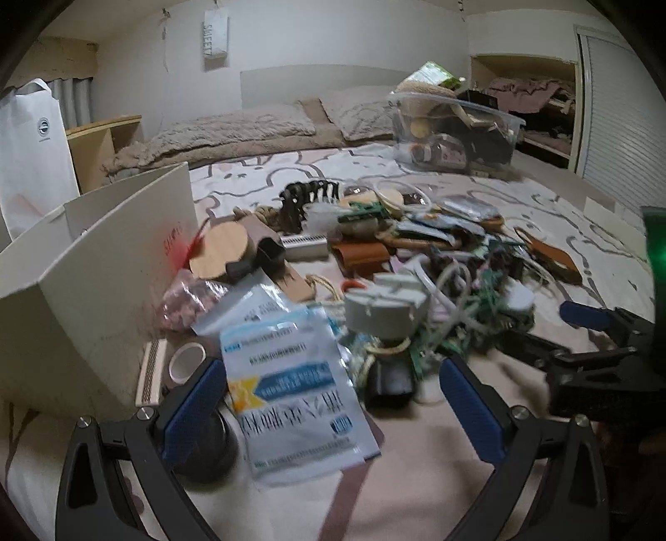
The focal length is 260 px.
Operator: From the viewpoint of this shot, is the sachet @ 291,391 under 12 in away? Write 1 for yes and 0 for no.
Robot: 1
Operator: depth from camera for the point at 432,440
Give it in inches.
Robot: Around 4.4 in.
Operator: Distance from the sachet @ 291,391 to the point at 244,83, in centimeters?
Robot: Around 137.1 cm.
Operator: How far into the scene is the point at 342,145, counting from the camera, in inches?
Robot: Around 32.8 in.
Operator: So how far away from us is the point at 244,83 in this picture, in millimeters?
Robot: Around 915 mm.
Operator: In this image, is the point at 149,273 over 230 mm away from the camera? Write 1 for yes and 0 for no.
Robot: 0
